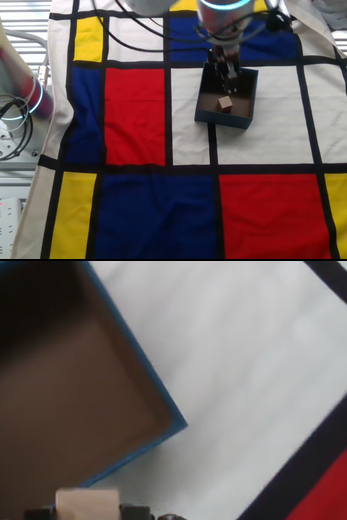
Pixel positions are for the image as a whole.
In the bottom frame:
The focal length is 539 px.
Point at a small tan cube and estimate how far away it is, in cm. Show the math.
Pixel: (87, 512)
Edges: (56, 513), (120, 513)
Size in the image = 120 - 56 = 64 px
Physical size ≈ 1.7 cm
Depth = focal length · physical size / size in the image = 539 · 1.7 / 64 = 14.3 cm
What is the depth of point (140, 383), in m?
0.401
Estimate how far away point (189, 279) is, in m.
0.413
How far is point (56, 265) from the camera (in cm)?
39.8
